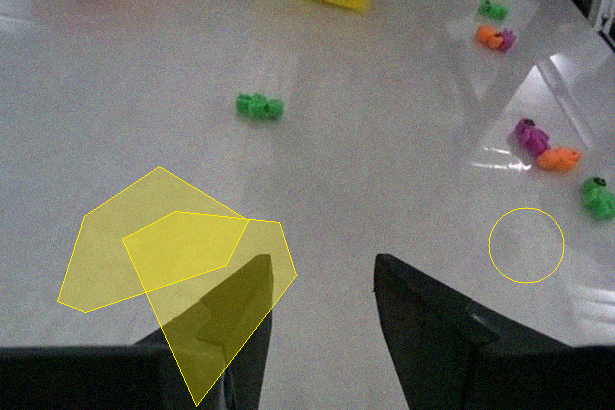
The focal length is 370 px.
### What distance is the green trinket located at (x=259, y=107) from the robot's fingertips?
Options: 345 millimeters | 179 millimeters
179 millimeters

